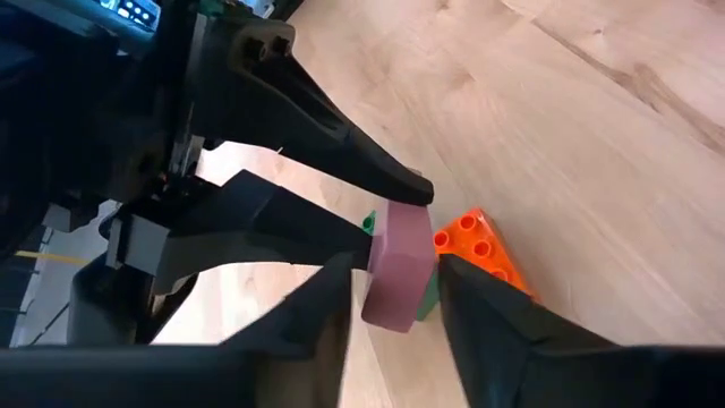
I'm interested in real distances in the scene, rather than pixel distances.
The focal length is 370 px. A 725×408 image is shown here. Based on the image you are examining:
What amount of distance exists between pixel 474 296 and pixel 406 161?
180mm

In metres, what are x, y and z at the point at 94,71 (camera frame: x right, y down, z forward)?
(-0.067, -0.034, 0.090)

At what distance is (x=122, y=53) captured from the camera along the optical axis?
3.72 inches

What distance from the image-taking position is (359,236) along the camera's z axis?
0.460 feet

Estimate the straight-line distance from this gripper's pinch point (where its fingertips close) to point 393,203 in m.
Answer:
0.025

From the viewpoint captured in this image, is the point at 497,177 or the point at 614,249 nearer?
the point at 614,249

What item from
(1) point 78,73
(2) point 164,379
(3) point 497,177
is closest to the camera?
(2) point 164,379

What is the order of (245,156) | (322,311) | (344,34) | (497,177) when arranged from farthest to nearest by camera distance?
(245,156)
(344,34)
(497,177)
(322,311)

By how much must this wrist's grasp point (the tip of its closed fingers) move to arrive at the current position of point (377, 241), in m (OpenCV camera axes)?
(-0.006, -0.008, 0.008)

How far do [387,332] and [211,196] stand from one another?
13.1cm

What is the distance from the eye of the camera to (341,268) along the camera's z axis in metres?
0.091

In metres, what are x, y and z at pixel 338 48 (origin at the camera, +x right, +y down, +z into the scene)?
(-0.027, -0.159, 0.365)

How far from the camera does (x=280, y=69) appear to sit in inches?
4.89

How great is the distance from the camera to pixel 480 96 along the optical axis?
0.767 ft

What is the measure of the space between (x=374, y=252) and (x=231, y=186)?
6.5 centimetres

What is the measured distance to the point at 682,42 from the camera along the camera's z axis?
0.559ft

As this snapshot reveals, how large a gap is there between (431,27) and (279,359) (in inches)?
11.70

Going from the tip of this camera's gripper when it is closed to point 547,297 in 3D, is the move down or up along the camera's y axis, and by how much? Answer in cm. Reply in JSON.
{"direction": "down", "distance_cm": 2.2}

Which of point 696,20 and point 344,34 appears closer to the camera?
point 696,20

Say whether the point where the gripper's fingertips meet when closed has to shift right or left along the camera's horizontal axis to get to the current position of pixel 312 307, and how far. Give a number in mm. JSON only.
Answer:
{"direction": "left", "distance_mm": 20}

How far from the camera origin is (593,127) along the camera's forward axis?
18.2 centimetres

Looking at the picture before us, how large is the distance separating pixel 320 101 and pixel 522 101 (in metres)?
0.141

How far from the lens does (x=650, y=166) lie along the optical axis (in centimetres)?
16.1

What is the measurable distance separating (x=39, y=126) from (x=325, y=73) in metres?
0.298

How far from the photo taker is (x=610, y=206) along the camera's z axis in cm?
16.5

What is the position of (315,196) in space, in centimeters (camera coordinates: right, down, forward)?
(-4.1, -0.9, 30.3)

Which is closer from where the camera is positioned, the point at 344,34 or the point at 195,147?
the point at 195,147
